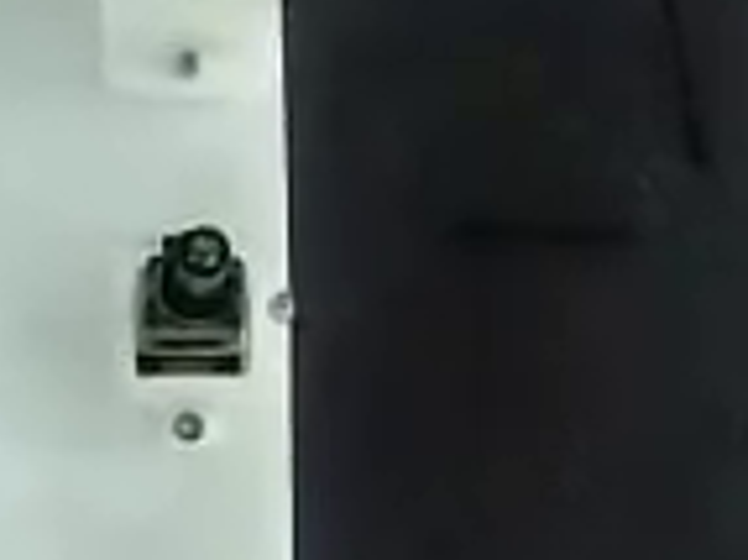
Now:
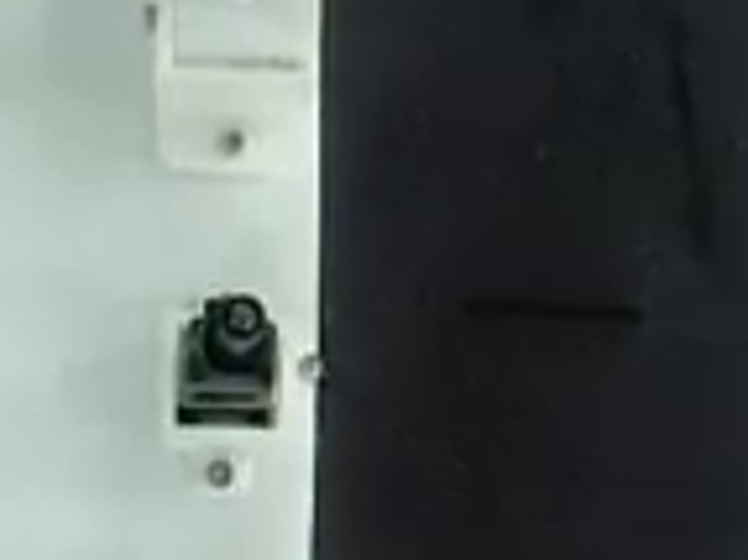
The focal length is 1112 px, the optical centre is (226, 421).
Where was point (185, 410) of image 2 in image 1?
[146, 359]
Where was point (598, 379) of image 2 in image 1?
[591, 307]
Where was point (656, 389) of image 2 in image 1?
[652, 317]
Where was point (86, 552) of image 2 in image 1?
[44, 517]
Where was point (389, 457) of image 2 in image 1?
[369, 399]
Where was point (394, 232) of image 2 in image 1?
[365, 156]
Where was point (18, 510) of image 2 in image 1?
out of view
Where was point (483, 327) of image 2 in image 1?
[465, 254]
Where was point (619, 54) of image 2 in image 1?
out of view
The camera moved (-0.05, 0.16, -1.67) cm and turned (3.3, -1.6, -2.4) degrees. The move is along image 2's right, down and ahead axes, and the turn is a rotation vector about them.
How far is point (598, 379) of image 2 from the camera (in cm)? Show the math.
Same point in image 1: (591, 307)
Lens distortion: too large to triangulate
Depth by eye ≈ 21.4 cm
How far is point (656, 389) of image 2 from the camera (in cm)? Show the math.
Same point in image 1: (652, 317)
Lens distortion: too large to triangulate
Depth by eye ≈ 21.4 cm
